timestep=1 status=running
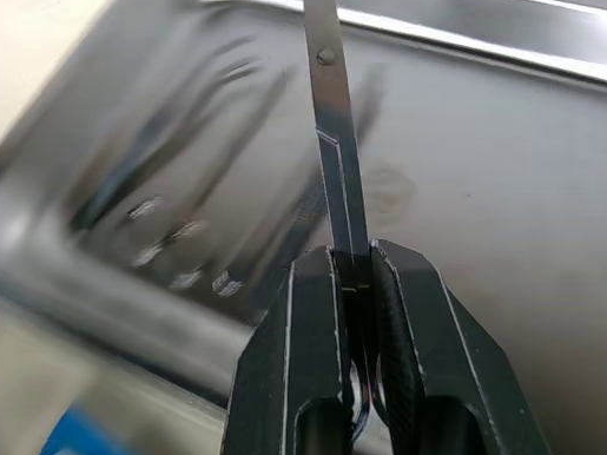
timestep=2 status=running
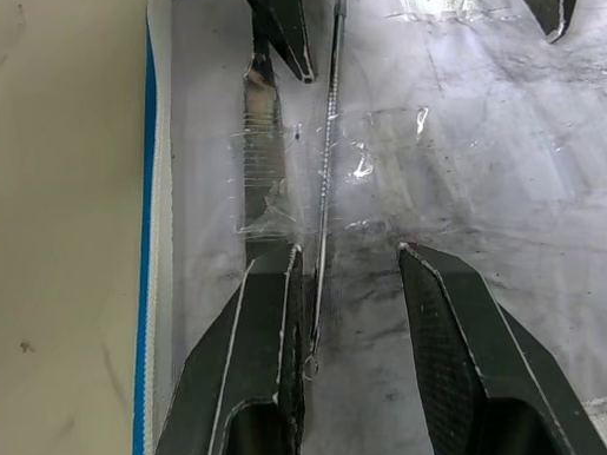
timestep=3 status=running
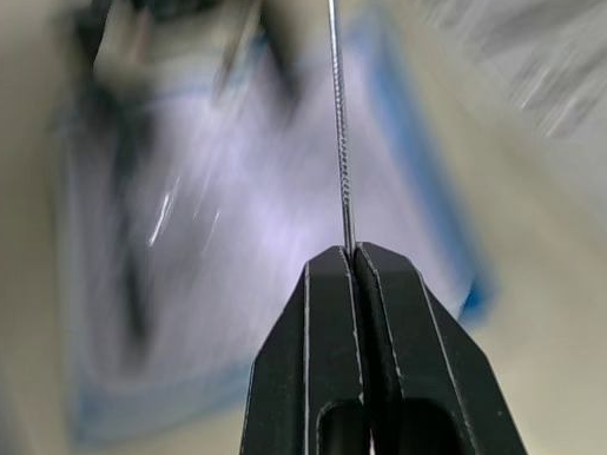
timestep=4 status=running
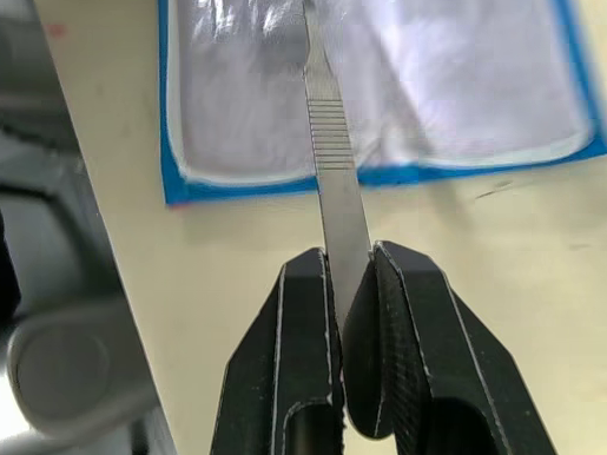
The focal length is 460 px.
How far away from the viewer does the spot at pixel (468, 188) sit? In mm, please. 189
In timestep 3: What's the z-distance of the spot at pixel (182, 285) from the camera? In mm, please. 210
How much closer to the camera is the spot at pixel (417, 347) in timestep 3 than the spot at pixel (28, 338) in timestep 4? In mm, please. 234
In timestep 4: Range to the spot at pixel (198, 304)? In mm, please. 183
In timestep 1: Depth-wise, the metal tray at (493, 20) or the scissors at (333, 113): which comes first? scissors
